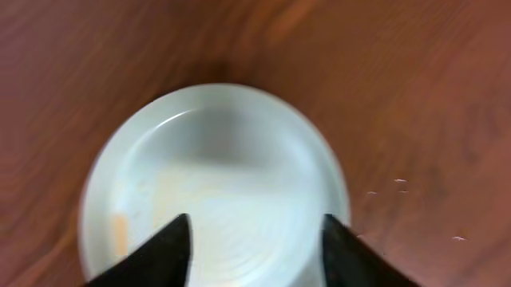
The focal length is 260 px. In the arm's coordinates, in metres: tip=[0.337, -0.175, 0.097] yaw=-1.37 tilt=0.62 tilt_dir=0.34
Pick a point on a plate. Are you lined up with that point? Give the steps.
Plate: at (217, 155)
Where the gripper would land, going straight down: (267, 213)
Offset right in the picture ≈ -0.039 m
Offset up in the picture ≈ 0.045 m
Picture right, in the arm's axes = (cos(yaw), sin(yaw)) = (cos(-1.37), sin(-1.37)) = (0.199, -0.980)
Picture up, in the arm's axes = (-sin(yaw), cos(yaw)) = (0.980, 0.199)
Move = offset right · picture right + offset up · picture up = -0.039 · (0.199, -0.980) + 0.045 · (0.980, 0.199) = (0.036, 0.047) m
Goal = tip + move = (0.337, -0.175) + (0.036, 0.047) = (0.373, -0.128) m
Length of the move = √(0.036² + 0.047²) = 0.059 m
Lined up (within 0.02 m)? 0.059 ≥ 0.02, so no
